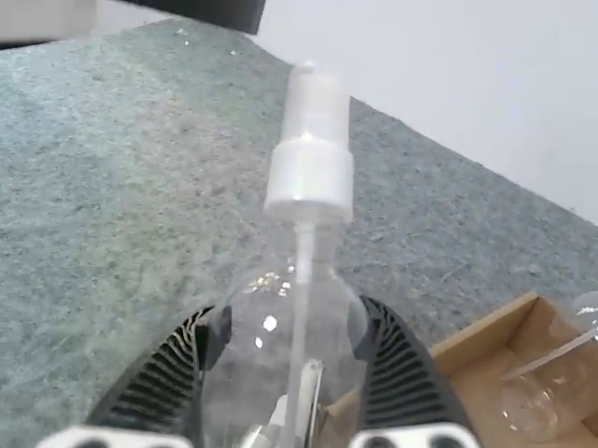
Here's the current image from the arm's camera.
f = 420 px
In this picture, how far from the camera is point (369, 353)? Report lengths in cm. Number only.

10.7

Which has the larger distance to the camera, point (173, 216) or point (447, 139)?

point (447, 139)

Of point (237, 203) and point (220, 340), which has the smaller depth?

point (220, 340)

